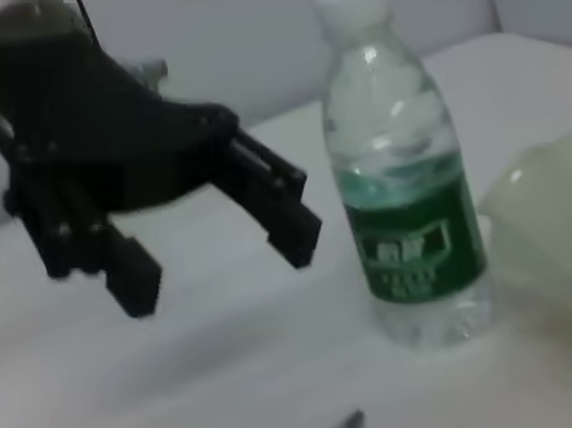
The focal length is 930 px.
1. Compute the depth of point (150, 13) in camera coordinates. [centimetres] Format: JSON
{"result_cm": 80.3}
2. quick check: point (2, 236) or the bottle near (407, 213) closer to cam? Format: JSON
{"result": "bottle near (407, 213)"}
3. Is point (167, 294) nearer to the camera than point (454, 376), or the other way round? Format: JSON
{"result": "point (454, 376)"}
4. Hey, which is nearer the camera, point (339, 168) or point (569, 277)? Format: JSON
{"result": "point (569, 277)"}
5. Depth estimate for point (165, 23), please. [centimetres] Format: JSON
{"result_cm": 81.0}
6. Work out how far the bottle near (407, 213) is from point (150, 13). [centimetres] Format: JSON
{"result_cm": 46.0}
